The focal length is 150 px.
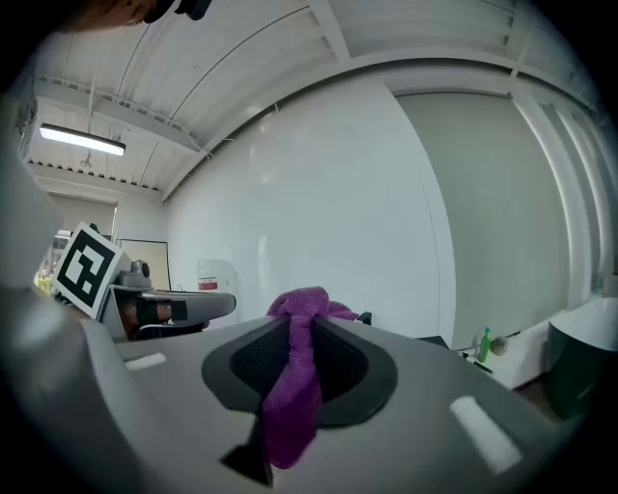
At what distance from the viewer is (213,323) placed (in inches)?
40.15

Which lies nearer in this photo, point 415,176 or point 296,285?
point 415,176

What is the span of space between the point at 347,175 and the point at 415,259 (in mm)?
632

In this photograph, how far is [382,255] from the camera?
29.26 inches

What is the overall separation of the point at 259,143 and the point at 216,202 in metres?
0.788

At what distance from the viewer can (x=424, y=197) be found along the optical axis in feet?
2.147

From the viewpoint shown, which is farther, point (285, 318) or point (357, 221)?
point (357, 221)

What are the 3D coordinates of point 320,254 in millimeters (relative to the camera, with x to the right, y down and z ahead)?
(67, 60, 900)

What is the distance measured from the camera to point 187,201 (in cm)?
187.6

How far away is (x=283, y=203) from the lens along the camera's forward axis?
104.2 centimetres

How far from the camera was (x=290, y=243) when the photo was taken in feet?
3.274

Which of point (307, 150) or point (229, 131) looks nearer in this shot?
point (307, 150)

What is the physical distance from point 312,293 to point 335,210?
0.811 meters

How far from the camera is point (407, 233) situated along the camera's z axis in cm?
69.1

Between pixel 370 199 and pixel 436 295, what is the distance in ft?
2.128

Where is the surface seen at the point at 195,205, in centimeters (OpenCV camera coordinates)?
(-160.1, -54.5, 171.5)

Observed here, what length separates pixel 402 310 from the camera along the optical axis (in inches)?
26.62
